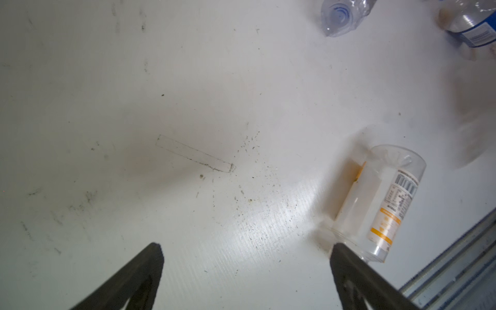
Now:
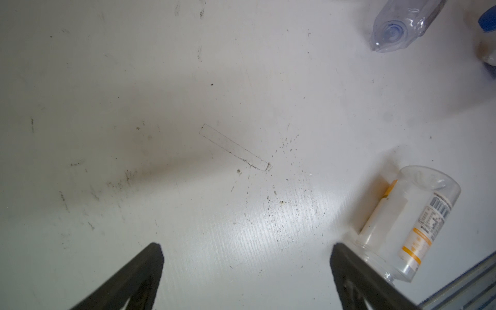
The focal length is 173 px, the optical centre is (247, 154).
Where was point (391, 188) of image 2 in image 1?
[361, 171]
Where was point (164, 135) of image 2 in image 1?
[121, 152]
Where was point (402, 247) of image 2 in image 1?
[371, 229]
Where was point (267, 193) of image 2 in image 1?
[234, 193]
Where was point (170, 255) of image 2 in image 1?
hidden
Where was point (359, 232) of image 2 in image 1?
[334, 218]
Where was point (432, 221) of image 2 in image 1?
[399, 198]
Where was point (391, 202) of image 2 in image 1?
[360, 185]
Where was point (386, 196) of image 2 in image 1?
[356, 179]
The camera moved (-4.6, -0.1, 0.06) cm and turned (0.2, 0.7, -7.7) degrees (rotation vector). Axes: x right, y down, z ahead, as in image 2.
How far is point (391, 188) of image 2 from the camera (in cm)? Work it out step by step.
Match in image 1: (361, 171)
Lens distortion: small
Corrected for the turn = (361, 171) rotated by (-0.2, -0.7, 7.7) degrees = (355, 186)
Disparity in x = 355 - 391 = -36 px
Pixels from centre = 355 - 247 = 108 px
Depth = (focal length * move right - pixels from centre * move ahead) / disparity = (173 * (-4.6) - 108 * 0.06) / (-36) = (-795.8 - 6.48) / (-36) = -802.28 / (-36) = 22.3 cm
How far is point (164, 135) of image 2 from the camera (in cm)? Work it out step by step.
Match in image 1: (121, 152)
Lens distortion: small
Corrected for the turn = (121, 152) rotated by (-0.2, -0.7, 7.7) degrees = (119, 135)
Disparity in x = 119 - 164 = -45 px
Pixels from centre = 119 - 247 = -128 px
Depth = (focal length * move right - pixels from centre * move ahead) / disparity = (173 * (-4.6) - (-128) * 0.06) / (-45) = (-795.8 - (-7.68)) / (-45) = -788.12 / (-45) = 17.5 cm
